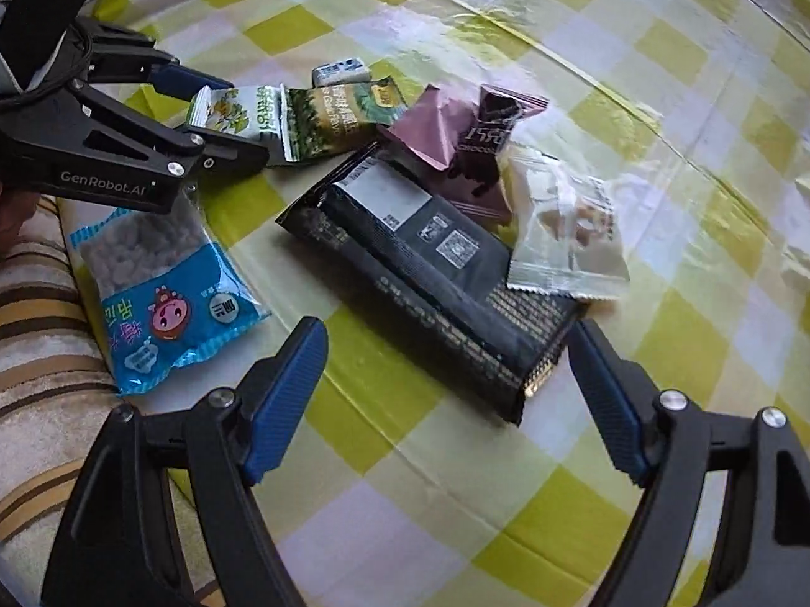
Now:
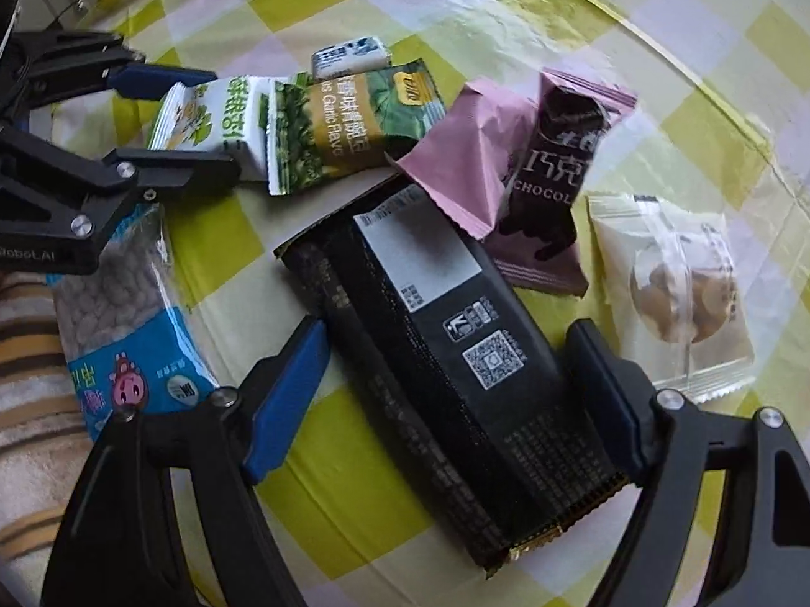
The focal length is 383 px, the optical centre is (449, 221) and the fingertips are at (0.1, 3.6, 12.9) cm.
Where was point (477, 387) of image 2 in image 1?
[453, 268]
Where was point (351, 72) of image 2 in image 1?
[343, 82]
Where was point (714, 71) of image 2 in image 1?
[610, 75]
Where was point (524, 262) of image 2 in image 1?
[466, 200]
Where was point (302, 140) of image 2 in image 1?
[311, 123]
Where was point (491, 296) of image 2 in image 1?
[444, 211]
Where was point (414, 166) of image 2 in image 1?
[395, 131]
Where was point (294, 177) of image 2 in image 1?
[303, 149]
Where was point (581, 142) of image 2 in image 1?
[503, 120]
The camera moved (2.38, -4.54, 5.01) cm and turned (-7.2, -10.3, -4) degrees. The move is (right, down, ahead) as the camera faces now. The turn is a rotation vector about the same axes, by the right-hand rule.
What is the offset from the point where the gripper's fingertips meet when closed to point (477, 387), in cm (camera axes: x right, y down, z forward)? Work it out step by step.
Match in image 1: (453, 268)
Lens distortion: small
Without the rotation = (453, 268) rotated by (7.2, 10.3, 4) degrees = (521, 223)
Parallax in y = 223 - 387 = -164 px
Pixels from centre = 223 - 221 = 2 px
Depth = (focal length * move down - pixels from centre * move ahead) / parallax = (383 * (-4.54) - 2 * 5.01) / (-164) = (-1738.82 - 10.02) / (-164) = -1748.84 / (-164) = 10.7 cm
Right of the camera ~ 0.8 cm
Down from the camera ~ 5.0 cm
Offset = (right, down, depth) - fingertips = (0.8, 5.0, 10.7) - (0.1, 3.6, 12.9) = (0.7, 1.4, -2.2) cm
Is that point where the fingertips would close? yes
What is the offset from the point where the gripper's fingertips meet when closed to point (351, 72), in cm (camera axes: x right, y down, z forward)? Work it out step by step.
Match in image 1: (343, 82)
Lens distortion: small
Without the rotation = (343, 82) rotated by (7.2, 10.3, 4) degrees = (422, 25)
Parallax in x = 422 - 351 = 71 px
Pixels from centre = 422 - 449 = -27 px
Depth = (focal length * move right - pixels from centre * move ahead) / parallax = (383 * 2.38 - (-27) * 5.01) / 71 = (911.54 - (-135.27)) / 71 = 1046.81 / 71 = 14.7 cm
Right of the camera ~ -4.1 cm
Down from the camera ~ -6.3 cm
Offset = (right, down, depth) - fingertips = (-4.1, -6.3, 14.7) - (0.1, 3.6, 12.9) = (-4.2, -9.9, 1.8) cm
Is that point where the fingertips would close? no
